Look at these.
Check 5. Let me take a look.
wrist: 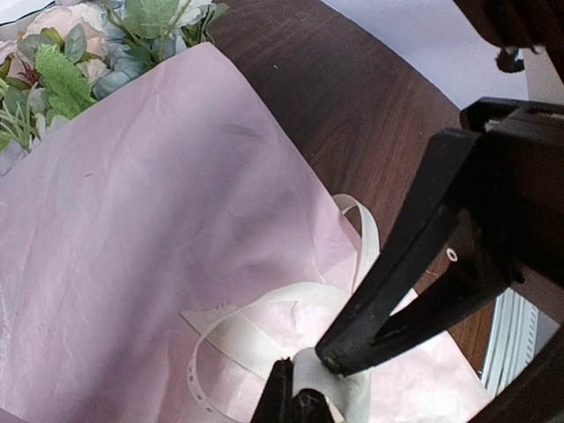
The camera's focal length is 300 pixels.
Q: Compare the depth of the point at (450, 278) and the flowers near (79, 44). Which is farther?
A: The flowers near (79, 44).
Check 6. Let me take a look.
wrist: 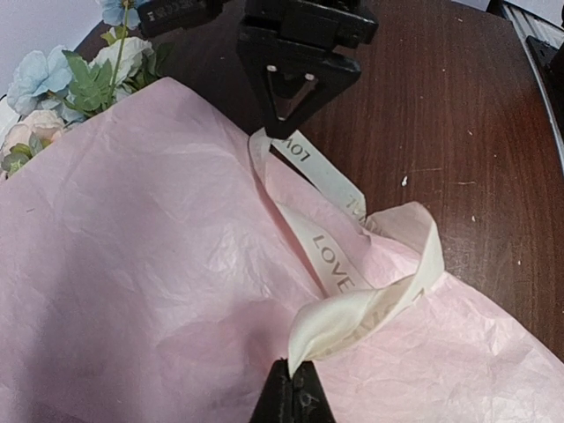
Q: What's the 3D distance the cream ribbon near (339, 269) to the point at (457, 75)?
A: 269 millimeters.
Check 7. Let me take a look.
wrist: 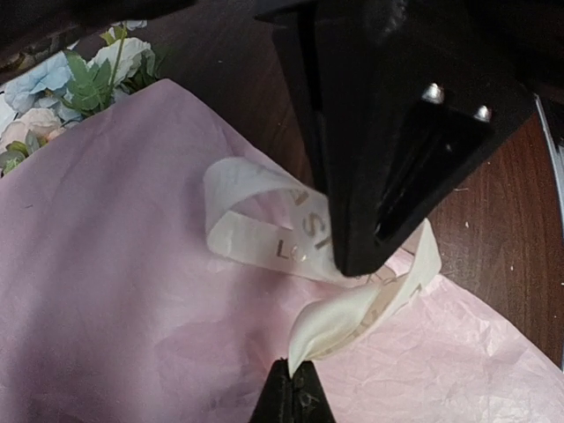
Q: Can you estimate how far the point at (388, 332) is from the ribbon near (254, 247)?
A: 87 millimeters.
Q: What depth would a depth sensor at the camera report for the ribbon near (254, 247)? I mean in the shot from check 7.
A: 158 millimeters.
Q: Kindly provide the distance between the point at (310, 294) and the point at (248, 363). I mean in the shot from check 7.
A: 49 millimeters.
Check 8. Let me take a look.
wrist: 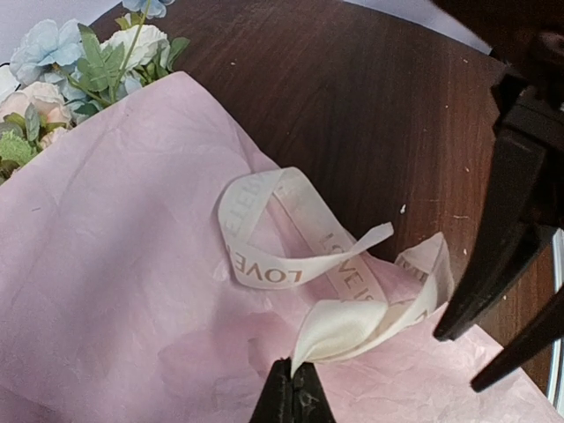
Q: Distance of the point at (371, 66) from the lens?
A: 308 millimeters.
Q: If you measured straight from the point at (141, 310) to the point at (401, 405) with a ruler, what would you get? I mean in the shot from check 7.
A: 143 millimeters.
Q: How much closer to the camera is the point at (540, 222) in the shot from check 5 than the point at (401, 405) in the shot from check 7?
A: 58 millimeters.
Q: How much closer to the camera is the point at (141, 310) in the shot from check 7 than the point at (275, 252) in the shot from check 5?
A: 34 millimeters.
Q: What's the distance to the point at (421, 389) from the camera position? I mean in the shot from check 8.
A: 129 millimeters.
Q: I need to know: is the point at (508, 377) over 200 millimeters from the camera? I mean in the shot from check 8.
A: No.
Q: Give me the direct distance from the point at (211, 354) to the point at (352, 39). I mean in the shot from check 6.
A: 167 millimeters.
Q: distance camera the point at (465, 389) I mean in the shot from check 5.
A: 177 millimeters.
